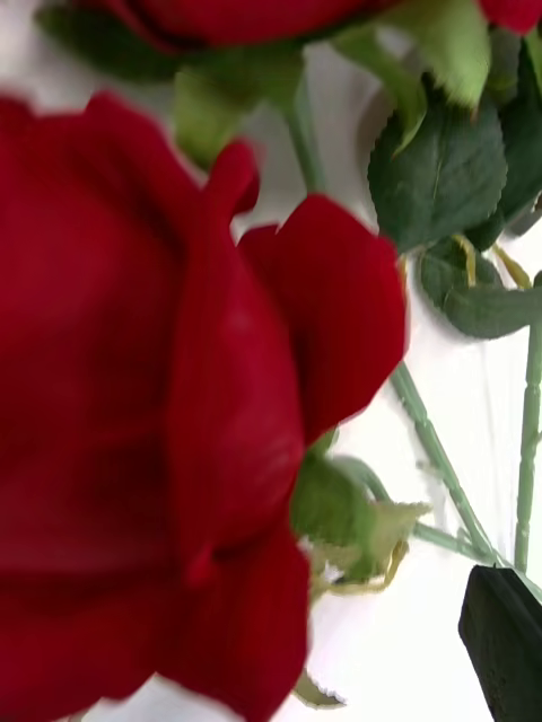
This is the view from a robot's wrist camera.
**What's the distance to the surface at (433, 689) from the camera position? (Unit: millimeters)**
193 mm

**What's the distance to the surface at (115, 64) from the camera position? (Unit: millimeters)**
86 mm

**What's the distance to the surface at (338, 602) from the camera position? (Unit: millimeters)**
151 mm

